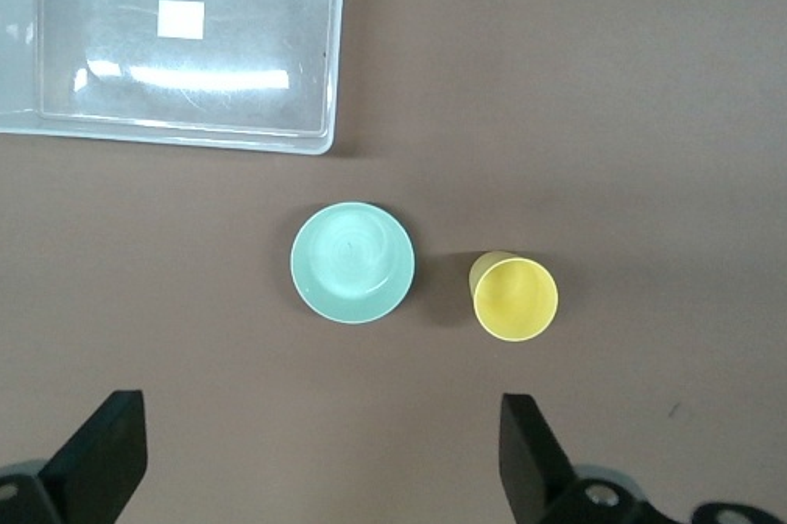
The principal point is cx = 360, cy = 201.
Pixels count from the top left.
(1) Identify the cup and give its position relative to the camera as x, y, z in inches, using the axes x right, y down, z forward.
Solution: 5.8, 3.6, 22.6
